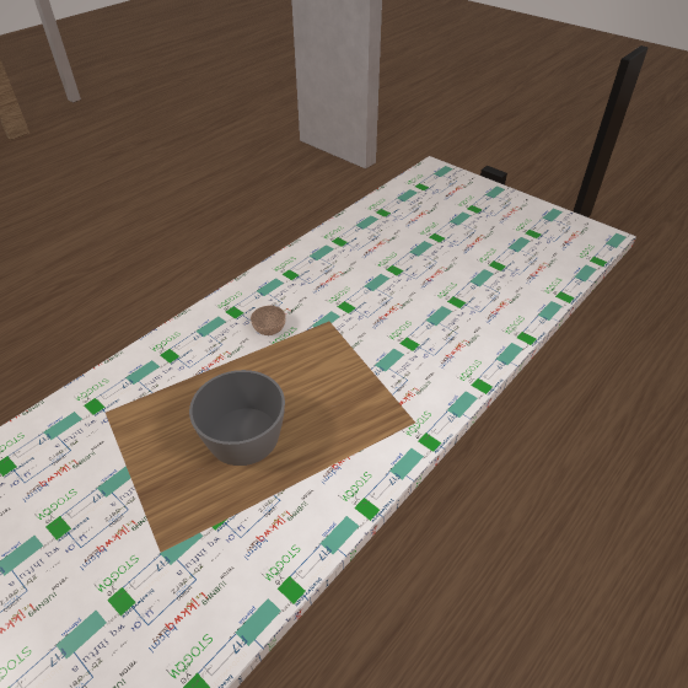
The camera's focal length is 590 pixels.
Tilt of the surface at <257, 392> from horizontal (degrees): 78
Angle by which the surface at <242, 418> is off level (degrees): 0
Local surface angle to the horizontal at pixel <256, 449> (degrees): 79
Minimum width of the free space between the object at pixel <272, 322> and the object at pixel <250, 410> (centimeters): 15.8
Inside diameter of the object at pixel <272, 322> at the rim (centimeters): 6.4
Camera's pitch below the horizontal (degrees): 45
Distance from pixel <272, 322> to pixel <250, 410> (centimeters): 22.3
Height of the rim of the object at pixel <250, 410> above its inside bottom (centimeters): 7.6
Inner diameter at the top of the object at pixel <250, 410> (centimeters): 13.8
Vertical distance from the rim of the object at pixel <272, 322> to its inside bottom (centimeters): 2.6
